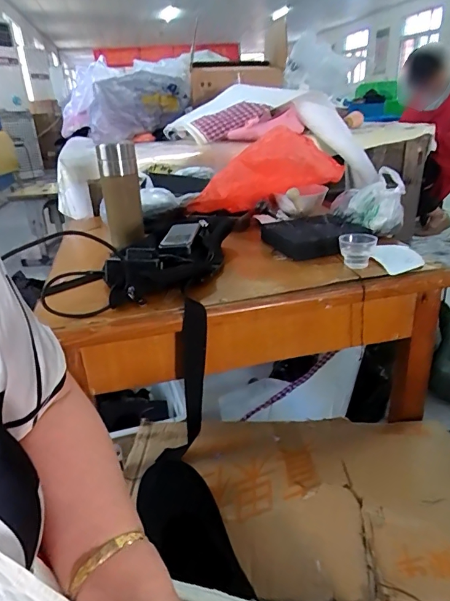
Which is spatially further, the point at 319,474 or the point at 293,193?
the point at 293,193

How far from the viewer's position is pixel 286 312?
1.943ft

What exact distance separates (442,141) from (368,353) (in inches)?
56.34

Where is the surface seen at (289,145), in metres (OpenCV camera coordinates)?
(0.133, -0.318, 0.867)

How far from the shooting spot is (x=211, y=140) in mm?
1138

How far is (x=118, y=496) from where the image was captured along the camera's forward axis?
324mm

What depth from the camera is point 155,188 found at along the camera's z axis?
0.95 meters

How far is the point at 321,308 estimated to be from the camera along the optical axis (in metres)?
0.60

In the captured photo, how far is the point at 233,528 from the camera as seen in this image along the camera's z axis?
22.58 inches

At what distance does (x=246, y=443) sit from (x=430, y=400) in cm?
75.1

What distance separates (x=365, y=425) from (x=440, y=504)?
0.571 ft

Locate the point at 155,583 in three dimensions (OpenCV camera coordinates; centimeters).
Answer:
(-4.6, 18.8, 28.2)

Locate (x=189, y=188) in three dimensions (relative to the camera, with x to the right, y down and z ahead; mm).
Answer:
(-84, -263, 992)

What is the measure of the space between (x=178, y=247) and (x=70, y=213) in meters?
0.59

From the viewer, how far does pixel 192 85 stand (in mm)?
1400

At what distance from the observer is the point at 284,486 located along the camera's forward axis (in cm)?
61.8

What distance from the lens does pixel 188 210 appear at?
3.152 feet

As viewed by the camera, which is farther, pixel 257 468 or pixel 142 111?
pixel 142 111

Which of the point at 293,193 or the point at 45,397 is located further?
the point at 293,193

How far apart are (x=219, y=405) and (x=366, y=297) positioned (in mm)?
754

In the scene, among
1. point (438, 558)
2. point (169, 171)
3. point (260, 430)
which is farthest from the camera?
point (169, 171)

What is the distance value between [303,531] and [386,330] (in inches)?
12.33

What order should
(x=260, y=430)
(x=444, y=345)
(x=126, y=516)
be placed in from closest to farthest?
(x=126, y=516)
(x=260, y=430)
(x=444, y=345)
